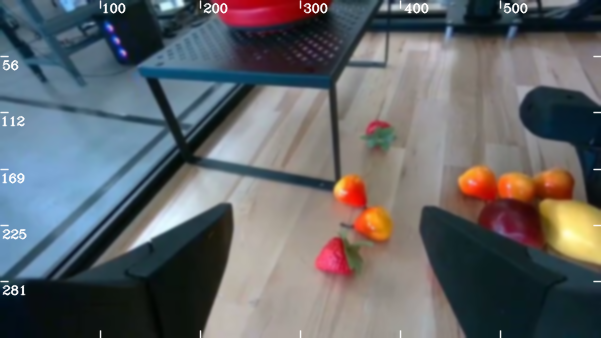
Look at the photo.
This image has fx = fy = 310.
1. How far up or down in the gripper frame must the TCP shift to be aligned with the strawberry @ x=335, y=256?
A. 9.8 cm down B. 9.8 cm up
A
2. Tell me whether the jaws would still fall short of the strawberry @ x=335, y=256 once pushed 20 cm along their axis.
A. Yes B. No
B
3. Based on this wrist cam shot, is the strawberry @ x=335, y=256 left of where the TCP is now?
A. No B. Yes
A
